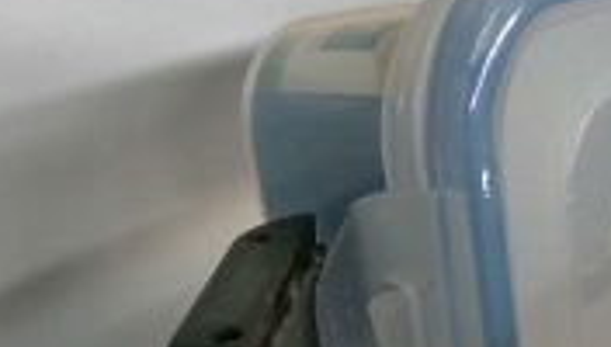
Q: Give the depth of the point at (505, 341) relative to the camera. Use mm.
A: I'd estimate 82 millimeters.
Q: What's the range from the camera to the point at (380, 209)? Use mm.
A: It's about 85 millimeters away.
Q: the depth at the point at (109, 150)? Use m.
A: 0.150 meters, roughly.
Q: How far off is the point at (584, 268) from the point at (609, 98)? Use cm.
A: About 2.2 centimeters apart.
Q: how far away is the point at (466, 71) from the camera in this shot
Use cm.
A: 7.8 centimeters from the camera.
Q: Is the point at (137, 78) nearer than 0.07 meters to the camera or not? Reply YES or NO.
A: NO.
